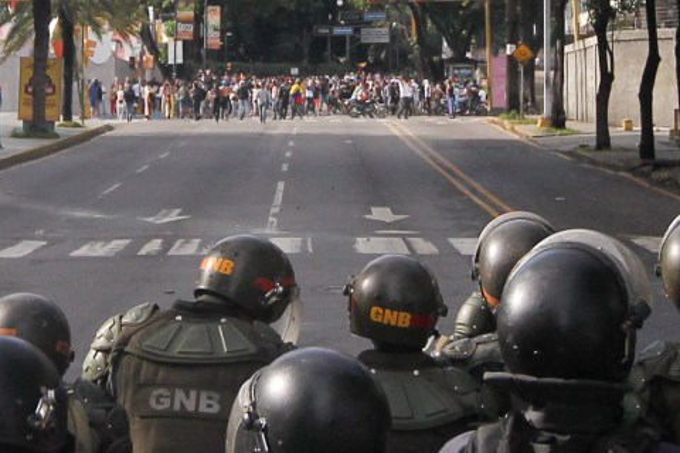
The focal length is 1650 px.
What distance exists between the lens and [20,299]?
5092 millimetres

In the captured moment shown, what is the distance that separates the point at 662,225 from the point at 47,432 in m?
21.4

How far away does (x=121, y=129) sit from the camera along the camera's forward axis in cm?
5813

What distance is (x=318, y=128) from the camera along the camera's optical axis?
2289 inches

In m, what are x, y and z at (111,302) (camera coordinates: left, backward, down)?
(2.12, -15.27, 0.70)

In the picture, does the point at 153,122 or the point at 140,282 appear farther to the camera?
the point at 153,122

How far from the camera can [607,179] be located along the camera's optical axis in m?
34.0

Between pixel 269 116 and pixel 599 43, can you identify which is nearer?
pixel 599 43

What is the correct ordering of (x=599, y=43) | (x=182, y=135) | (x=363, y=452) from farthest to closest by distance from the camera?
(x=182, y=135) → (x=599, y=43) → (x=363, y=452)

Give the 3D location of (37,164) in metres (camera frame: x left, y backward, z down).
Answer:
(7.29, -39.55, -1.48)

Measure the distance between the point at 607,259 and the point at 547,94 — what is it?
49920mm

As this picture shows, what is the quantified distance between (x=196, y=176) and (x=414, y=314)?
30.3 metres

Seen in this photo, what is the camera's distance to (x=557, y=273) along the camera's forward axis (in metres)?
3.36

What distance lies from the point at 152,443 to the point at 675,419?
1537mm

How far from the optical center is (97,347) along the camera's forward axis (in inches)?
211

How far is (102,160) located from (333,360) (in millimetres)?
37766

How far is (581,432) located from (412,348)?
1.66 metres

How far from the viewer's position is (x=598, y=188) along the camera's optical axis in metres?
31.2

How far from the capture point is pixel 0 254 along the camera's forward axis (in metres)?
20.4

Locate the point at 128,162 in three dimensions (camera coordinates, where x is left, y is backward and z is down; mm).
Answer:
(5139, -39854, -1564)

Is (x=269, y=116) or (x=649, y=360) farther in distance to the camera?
(x=269, y=116)

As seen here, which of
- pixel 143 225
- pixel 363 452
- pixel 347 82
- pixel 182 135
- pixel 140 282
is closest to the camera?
pixel 363 452

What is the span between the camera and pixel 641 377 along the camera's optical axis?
4709mm
